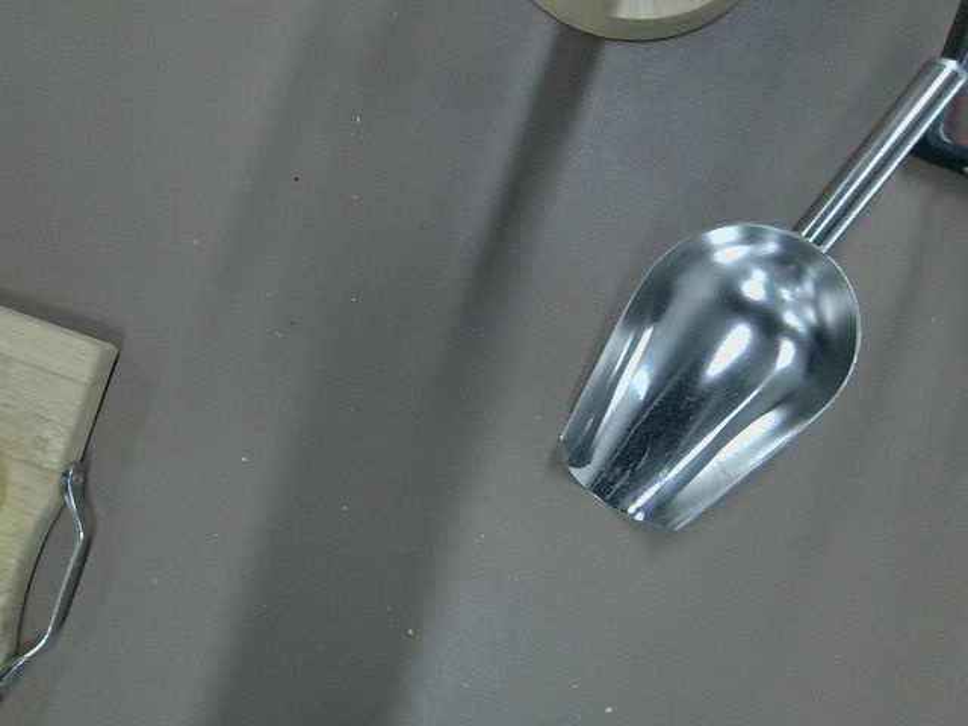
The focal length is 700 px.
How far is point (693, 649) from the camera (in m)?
0.330
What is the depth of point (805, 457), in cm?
33.3
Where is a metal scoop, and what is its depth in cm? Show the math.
Pixel: (713, 378)
Edges: (728, 225), (852, 369)
Apparent span = √((852 − 728)² + (369 − 225)²) = 190 px
Real span ≈ 8.0 cm
Depth = focal length × real span ÷ apparent span = 700 × 8.0 ÷ 190 = 29.5 cm
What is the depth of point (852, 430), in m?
0.333
